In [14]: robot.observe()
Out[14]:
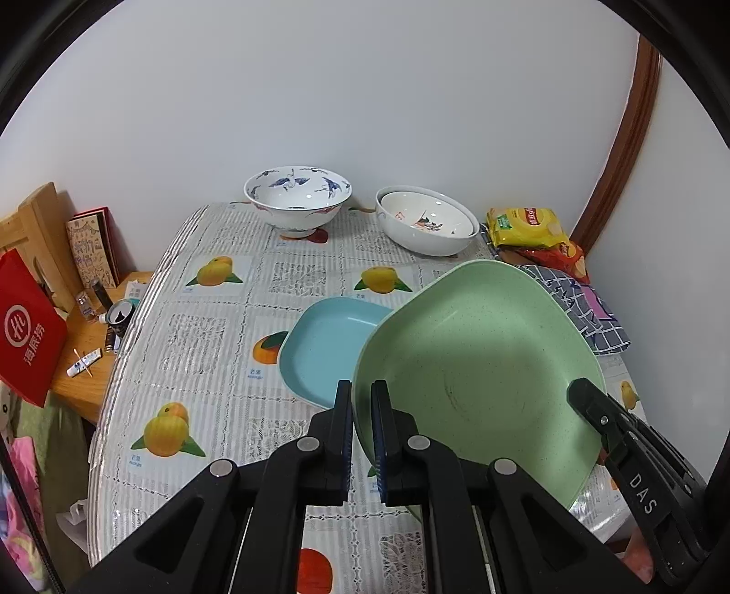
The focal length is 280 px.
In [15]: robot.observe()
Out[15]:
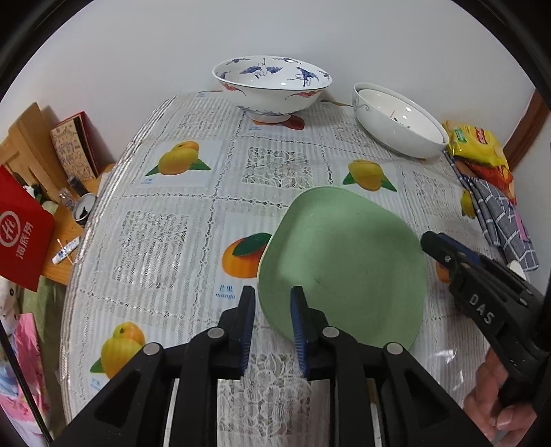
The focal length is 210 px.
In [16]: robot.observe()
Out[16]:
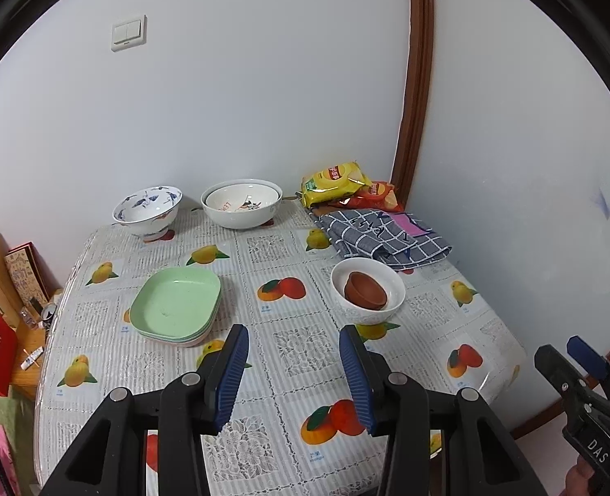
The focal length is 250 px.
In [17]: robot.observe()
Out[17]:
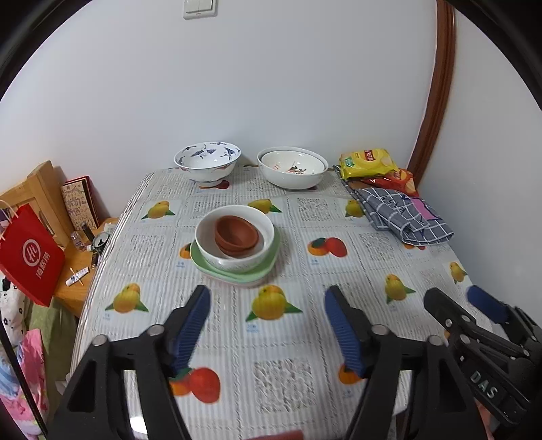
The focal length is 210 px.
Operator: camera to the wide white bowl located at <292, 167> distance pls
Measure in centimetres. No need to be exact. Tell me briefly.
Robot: Around 61 centimeters.
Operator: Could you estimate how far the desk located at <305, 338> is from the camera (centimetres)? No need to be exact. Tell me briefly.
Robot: Somewhere near 28 centimeters.
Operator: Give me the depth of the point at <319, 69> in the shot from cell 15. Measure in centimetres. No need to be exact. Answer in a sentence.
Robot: That's 26 centimeters.
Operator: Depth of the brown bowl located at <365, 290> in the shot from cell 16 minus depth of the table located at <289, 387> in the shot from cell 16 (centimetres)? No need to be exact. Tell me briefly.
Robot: Close to 9 centimeters.
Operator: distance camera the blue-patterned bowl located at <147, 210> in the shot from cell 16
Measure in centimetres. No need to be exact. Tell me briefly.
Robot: About 56 centimeters from the camera.
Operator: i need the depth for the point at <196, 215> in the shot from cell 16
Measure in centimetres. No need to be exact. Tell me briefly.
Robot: 62 centimeters or so.
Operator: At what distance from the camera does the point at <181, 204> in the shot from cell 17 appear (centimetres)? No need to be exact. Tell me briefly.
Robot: 47 centimeters, roughly.
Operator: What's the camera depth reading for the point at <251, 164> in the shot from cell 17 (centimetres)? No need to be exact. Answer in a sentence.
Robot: The point at <251, 164> in the shot from cell 17 sits about 64 centimeters away.
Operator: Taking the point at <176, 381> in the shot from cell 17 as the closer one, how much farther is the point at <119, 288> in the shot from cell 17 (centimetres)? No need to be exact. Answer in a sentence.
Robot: The gap is 9 centimeters.
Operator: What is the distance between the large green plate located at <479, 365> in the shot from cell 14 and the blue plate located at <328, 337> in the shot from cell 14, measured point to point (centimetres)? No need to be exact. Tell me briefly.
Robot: Estimated: 20 centimeters.
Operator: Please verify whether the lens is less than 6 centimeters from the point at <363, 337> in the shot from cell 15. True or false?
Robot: false
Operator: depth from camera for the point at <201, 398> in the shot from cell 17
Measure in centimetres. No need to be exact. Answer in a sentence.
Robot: The depth is 20 centimeters.
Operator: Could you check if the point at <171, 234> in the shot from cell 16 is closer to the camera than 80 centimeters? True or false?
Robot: true
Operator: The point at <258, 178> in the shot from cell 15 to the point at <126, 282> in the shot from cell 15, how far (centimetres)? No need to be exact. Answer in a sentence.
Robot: I get 18 centimeters.
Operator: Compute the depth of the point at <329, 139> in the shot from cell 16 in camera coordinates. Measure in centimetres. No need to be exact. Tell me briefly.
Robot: About 69 centimeters from the camera.
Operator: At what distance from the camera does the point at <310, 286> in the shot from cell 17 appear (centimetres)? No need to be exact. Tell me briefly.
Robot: Roughly 34 centimeters from the viewpoint.
